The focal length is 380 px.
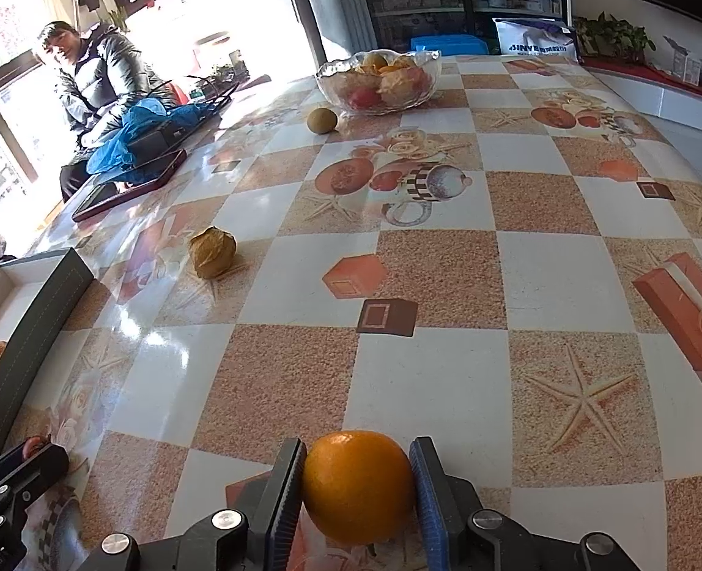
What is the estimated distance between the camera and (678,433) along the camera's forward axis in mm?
95

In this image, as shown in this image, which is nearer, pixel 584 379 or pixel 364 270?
pixel 584 379

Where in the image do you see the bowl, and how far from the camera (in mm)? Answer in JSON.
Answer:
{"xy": [378, 79], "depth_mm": 308}

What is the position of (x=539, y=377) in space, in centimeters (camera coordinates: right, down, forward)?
(7.2, 3.3, 12.8)

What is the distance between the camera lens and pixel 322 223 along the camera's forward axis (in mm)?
223

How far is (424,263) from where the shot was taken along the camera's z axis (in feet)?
0.600

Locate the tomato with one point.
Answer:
[35, 445]

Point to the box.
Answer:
(29, 324)

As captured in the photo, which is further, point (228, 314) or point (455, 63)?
point (455, 63)

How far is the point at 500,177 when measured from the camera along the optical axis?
0.740ft

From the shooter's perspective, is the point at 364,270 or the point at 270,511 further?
the point at 364,270

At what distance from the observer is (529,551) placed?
0.053 meters

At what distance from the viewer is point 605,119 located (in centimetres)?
26.5

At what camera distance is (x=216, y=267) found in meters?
0.206

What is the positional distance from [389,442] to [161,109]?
22.01 inches

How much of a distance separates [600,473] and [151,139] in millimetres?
520

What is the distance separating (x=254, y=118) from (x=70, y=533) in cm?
44.1

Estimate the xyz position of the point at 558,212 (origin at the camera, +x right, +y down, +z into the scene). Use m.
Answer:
(0.118, -0.047, 0.192)

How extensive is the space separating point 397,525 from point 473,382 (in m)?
0.065

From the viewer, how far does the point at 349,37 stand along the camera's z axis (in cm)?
128.0
